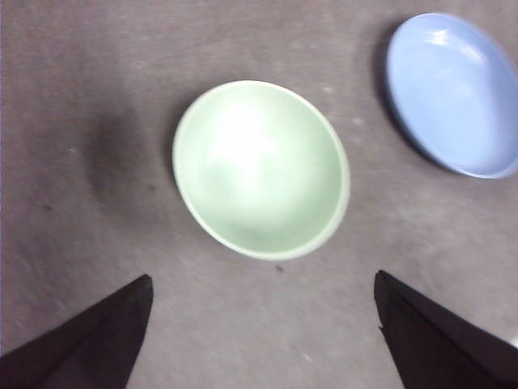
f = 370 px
Prompt: How far is the bowl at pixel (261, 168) in front of your fingers, counting only the direction they point?
[A] 17.6 in
[B] 38.0 in
[C] 8.2 in
Response: [C] 8.2 in

Prompt: How far is the plate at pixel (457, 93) in front of your fingers, counting only the direction they point?
[A] 24.1 in
[B] 74.1 in
[C] 13.7 in
[D] 42.2 in
Response: [C] 13.7 in

Prompt: Find the left/right offset of the plate relative to the tips of the gripper.
[A] 9.0 in to the left
[B] 9.0 in to the right
Response: [B] 9.0 in to the right

Prompt: does the gripper's pointing line pass within 0.4 in of the bowl
[A] Yes
[B] No
Response: [B] No

